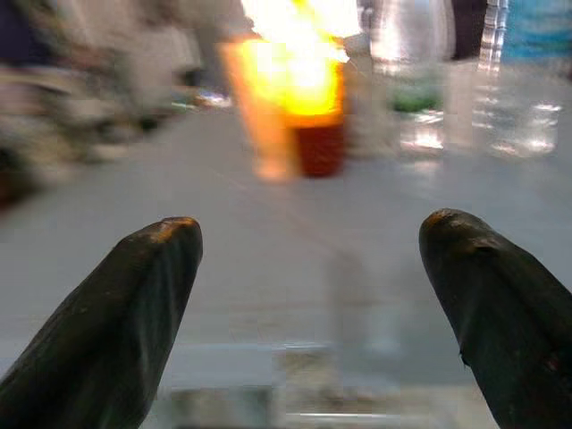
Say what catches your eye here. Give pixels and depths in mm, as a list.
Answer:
- orange juice bottle [313, 106]: 365 mm

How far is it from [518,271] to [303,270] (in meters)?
0.197

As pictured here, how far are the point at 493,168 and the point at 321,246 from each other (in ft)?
0.638

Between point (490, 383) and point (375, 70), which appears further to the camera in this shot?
point (375, 70)

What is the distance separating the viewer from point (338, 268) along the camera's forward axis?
0.254 metres

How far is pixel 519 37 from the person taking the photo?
309 millimetres

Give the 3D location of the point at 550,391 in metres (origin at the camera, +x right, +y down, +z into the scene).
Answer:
(0.044, 0.030, 0.061)

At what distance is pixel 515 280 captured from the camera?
0.066 m

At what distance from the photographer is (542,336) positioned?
0.061 m

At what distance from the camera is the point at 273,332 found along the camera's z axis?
21.5 centimetres

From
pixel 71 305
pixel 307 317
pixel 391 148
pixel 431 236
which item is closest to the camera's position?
pixel 71 305

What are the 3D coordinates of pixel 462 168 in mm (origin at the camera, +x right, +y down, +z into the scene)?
(170, -45, 356)

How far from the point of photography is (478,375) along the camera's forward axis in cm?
7.4

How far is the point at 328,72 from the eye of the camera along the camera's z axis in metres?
0.358

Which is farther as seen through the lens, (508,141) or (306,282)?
(508,141)

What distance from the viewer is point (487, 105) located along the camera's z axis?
0.355 m

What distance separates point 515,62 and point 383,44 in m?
0.119
